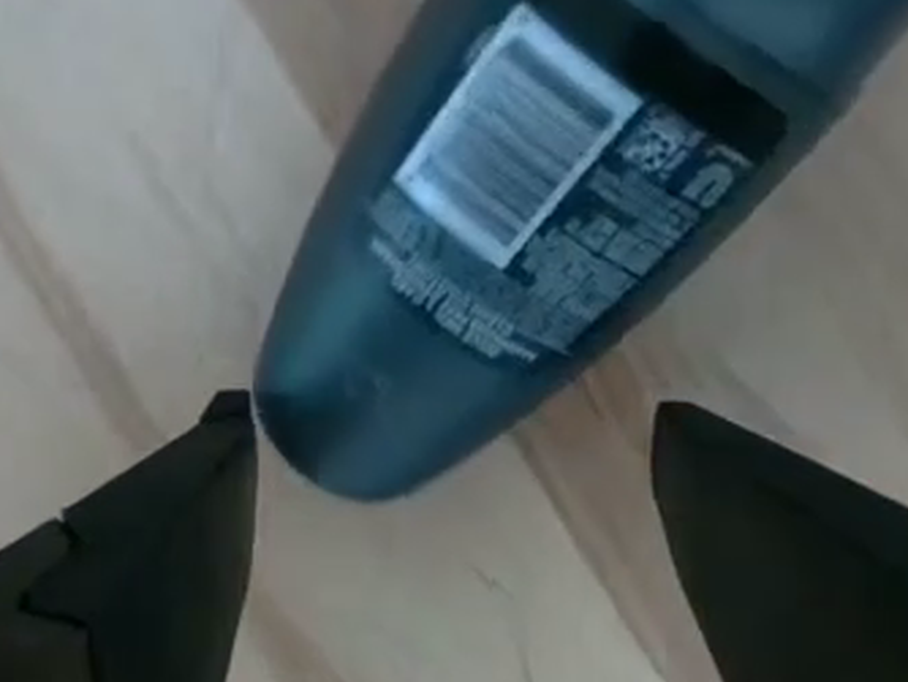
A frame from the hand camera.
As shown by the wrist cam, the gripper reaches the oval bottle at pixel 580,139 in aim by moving up.
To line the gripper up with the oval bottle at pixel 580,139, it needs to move 11 millimeters right.
